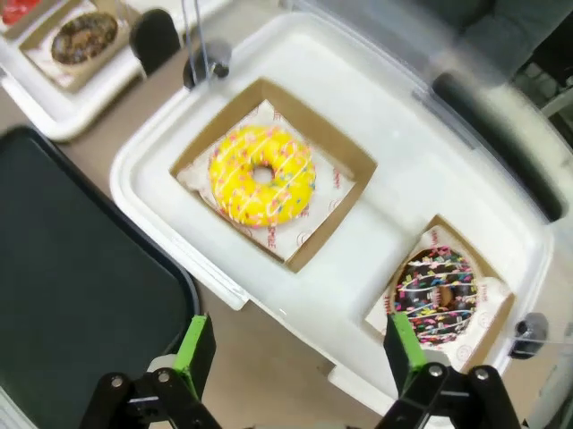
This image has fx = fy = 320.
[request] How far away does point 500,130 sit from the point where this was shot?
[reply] 11.6cm.
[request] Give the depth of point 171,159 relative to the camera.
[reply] 29.5cm.
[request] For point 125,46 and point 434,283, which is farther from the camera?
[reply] Point 125,46.
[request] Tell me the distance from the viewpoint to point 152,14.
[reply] 25.1cm.
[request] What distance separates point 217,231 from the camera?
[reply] 28.7cm.
